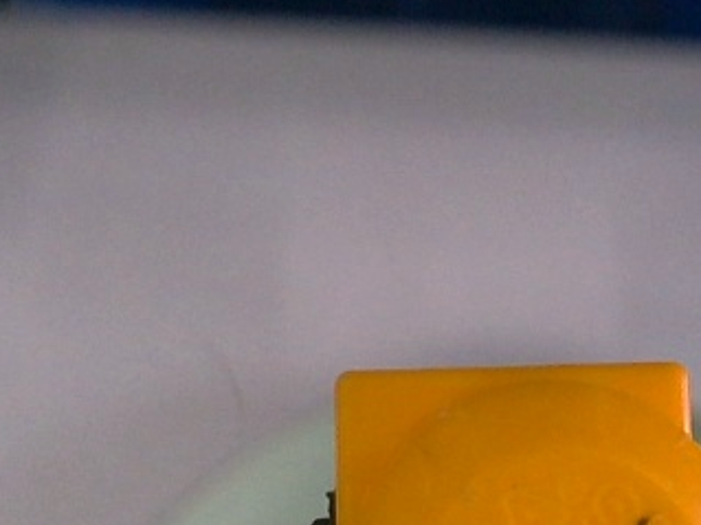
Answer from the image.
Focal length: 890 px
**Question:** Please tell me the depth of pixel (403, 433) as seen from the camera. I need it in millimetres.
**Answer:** 73

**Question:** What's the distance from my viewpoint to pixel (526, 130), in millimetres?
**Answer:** 225

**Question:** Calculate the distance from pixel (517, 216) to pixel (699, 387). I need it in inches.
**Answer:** 2.3

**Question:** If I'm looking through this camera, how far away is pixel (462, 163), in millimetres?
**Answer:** 220

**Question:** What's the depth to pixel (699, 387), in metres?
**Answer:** 0.188

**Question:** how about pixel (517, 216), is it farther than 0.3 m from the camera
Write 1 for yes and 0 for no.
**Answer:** 0

